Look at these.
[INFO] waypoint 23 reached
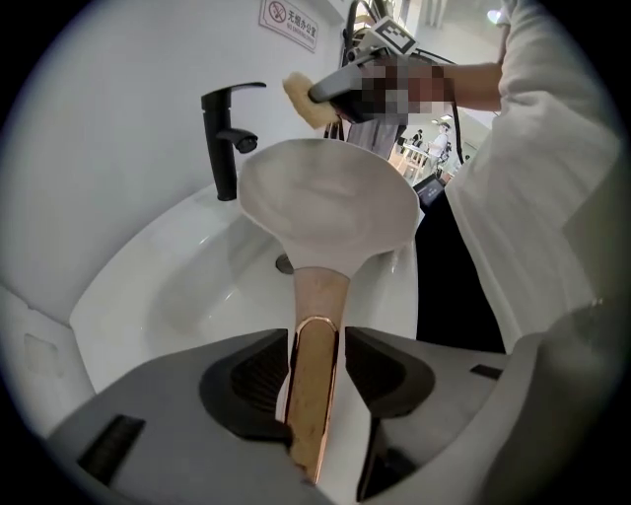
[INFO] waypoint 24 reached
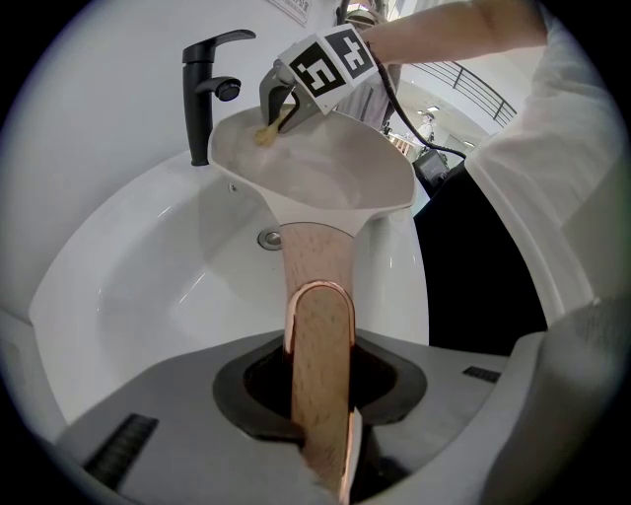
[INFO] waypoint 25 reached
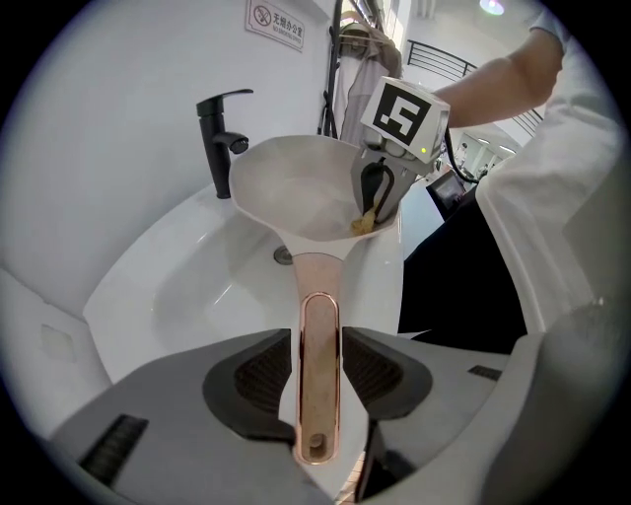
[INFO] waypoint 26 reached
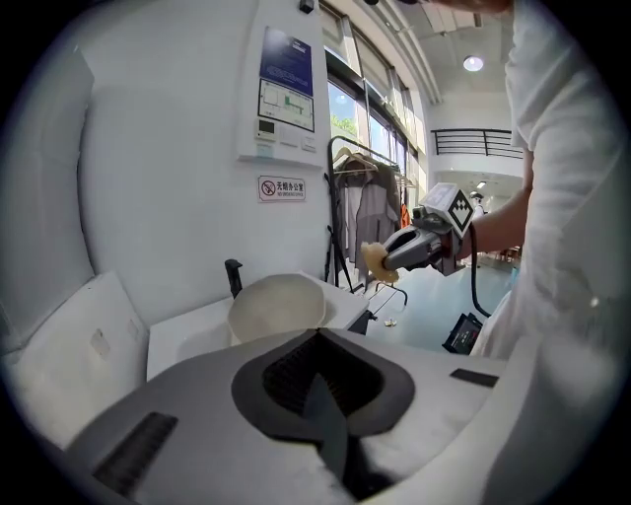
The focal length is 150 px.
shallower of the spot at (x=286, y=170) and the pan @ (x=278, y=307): The pan @ (x=278, y=307)
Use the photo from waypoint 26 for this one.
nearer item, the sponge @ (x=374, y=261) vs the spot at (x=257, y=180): The sponge @ (x=374, y=261)
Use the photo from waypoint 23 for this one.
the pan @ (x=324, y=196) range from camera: 31.6 cm
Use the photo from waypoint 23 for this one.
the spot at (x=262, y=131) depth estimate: 31.3 cm
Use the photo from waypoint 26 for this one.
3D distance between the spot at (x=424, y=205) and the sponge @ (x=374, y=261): 14.5 cm
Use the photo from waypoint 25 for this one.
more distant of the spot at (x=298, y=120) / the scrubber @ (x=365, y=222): The spot at (x=298, y=120)
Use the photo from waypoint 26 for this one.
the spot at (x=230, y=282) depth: 47.9 cm
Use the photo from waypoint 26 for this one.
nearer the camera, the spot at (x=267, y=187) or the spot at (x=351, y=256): The spot at (x=267, y=187)
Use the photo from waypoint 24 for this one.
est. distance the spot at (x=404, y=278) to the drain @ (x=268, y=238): 22.8 cm
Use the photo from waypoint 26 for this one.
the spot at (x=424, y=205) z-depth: 23.2 cm
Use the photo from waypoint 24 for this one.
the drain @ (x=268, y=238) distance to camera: 26.8 cm
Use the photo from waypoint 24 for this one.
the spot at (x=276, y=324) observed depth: 18.7 cm
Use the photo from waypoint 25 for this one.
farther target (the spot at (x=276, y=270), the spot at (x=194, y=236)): The spot at (x=276, y=270)
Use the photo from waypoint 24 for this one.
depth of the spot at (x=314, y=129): 25.6 cm
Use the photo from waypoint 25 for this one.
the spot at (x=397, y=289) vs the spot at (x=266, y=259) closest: The spot at (x=397, y=289)
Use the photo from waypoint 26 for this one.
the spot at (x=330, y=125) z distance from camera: 69.3 cm
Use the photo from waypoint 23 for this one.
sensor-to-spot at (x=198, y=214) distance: 20.7 cm
